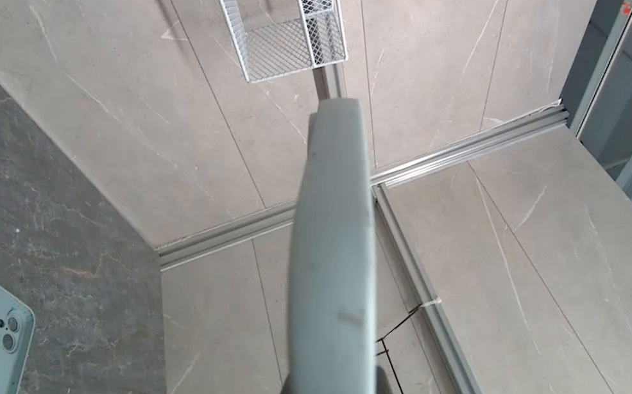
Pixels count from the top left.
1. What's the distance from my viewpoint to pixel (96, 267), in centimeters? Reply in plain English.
It's roughly 64.1cm from the lens.
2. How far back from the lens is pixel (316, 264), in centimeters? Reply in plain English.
Estimated at 6.5cm.
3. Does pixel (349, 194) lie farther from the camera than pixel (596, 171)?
no
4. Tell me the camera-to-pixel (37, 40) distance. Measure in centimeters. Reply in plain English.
About 53.4cm from the camera.
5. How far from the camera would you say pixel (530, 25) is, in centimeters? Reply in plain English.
73.9cm, roughly.
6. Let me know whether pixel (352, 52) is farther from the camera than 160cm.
no
